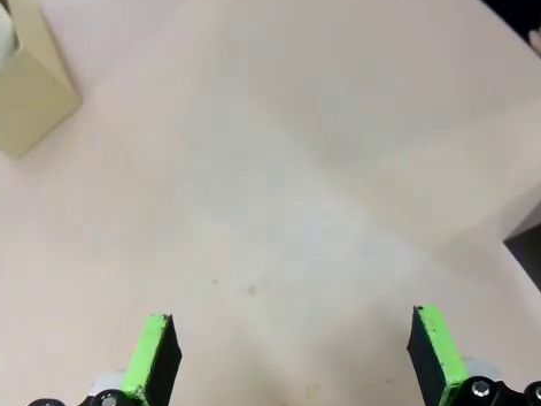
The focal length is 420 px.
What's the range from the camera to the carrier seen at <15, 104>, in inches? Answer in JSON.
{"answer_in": 11.1}
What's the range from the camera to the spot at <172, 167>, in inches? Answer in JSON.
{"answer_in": 12.0}
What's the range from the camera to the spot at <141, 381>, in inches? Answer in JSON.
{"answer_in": 3.9}
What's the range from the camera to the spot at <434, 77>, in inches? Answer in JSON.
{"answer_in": 11.7}
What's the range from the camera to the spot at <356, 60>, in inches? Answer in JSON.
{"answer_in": 12.2}
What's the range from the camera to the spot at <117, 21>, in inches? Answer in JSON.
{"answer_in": 13.9}
